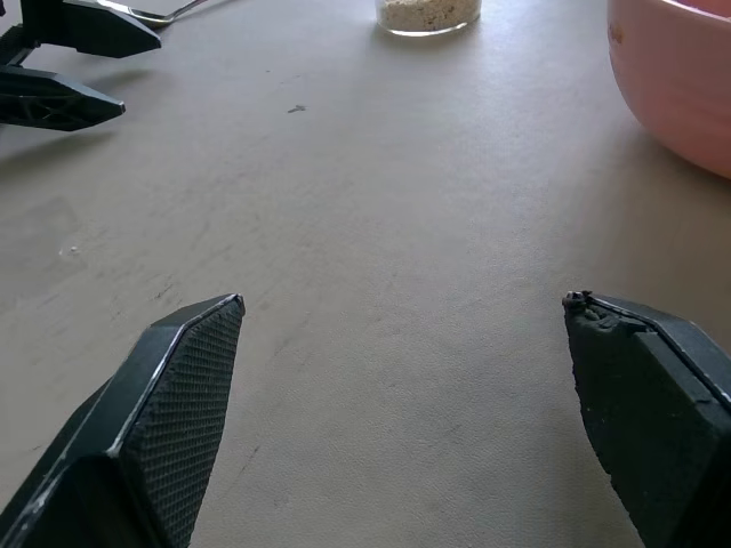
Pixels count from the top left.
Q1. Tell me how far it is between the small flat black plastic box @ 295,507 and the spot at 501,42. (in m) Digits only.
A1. Small flat black plastic box not visible

